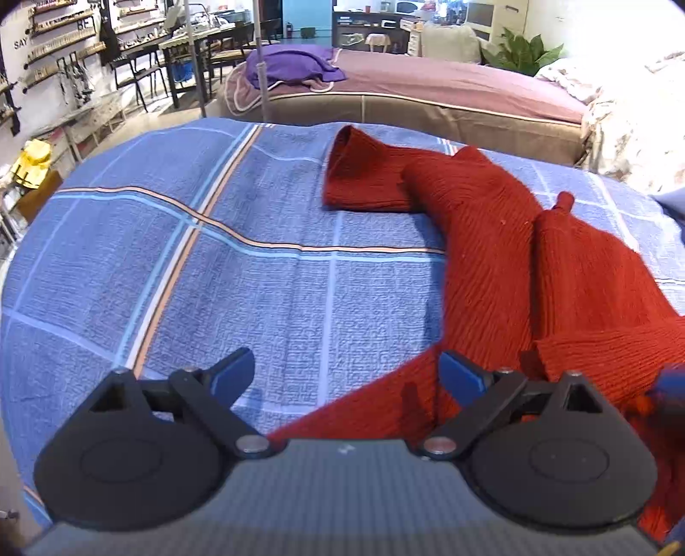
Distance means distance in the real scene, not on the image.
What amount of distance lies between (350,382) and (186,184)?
0.884ft

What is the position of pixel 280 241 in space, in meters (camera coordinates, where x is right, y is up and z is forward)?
(-0.069, 0.037, 0.336)

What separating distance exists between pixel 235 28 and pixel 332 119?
2.966m

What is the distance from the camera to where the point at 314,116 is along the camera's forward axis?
0.765 metres

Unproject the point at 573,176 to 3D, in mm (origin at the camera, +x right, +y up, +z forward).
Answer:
(418, 182, 448)

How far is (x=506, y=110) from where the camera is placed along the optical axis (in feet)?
2.516

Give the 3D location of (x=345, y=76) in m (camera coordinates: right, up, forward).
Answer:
(0.001, 0.569, 0.776)

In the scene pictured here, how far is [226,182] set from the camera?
0.345m

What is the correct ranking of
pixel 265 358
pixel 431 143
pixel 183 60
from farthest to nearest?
pixel 183 60 > pixel 431 143 > pixel 265 358

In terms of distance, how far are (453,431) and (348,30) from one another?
15.225 ft

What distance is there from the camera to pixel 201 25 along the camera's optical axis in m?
1.983

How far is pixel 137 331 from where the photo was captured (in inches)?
8.26

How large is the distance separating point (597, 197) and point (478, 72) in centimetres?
86.7

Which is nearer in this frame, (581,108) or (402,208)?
(402,208)

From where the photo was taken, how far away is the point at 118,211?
0.259 meters

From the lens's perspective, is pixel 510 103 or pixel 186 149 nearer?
pixel 186 149

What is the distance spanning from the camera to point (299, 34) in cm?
348.3

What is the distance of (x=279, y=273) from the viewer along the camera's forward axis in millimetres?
307

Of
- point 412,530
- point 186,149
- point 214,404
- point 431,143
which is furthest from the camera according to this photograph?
point 431,143

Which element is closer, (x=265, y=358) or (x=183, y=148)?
(x=265, y=358)

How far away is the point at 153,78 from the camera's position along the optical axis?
263.0 cm

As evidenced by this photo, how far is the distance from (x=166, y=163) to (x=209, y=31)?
297.0cm

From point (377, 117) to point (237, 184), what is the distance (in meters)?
0.569
